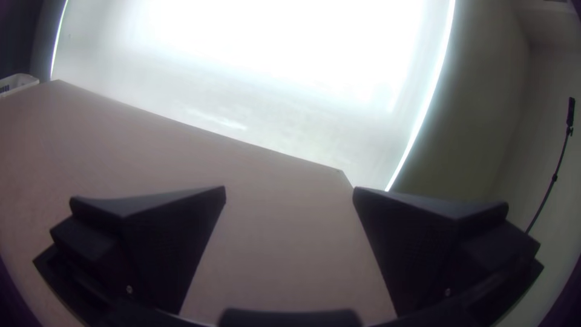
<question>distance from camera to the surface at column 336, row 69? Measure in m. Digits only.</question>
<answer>0.619</answer>
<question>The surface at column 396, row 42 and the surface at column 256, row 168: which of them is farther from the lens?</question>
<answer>surface at column 396, row 42</answer>
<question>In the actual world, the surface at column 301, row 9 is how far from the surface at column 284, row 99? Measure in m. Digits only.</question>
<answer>0.294</answer>
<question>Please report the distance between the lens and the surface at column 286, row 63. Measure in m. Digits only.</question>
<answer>0.605</answer>
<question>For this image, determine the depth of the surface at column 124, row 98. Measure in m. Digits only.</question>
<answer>0.587</answer>
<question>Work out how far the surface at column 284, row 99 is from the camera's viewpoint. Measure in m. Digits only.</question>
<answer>0.640</answer>
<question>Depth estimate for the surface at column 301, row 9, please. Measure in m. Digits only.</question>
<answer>0.552</answer>
